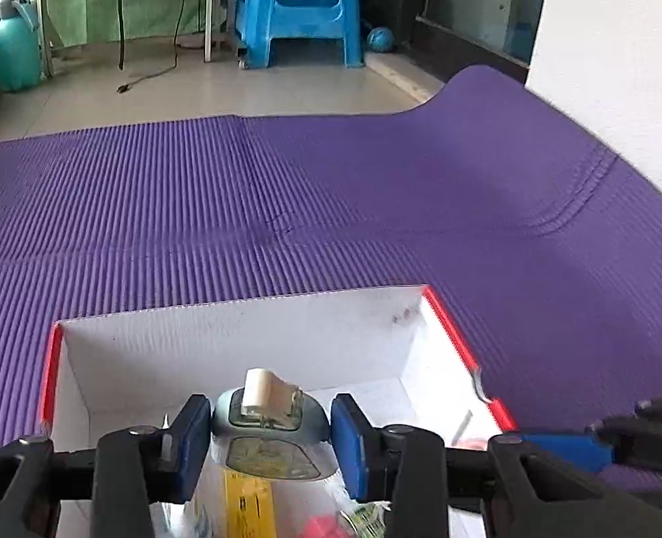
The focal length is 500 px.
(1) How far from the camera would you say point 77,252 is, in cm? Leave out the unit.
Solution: 53.8
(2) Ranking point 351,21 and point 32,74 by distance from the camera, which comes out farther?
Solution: point 351,21
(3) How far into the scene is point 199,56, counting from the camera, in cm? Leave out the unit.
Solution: 135.3
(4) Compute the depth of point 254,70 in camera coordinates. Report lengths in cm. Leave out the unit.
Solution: 125.0
